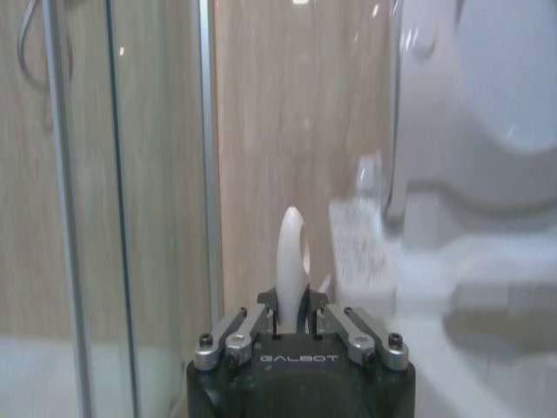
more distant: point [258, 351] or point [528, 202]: point [528, 202]
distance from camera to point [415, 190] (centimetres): 37.0
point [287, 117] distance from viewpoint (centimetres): 71.1
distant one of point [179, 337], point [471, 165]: point [179, 337]
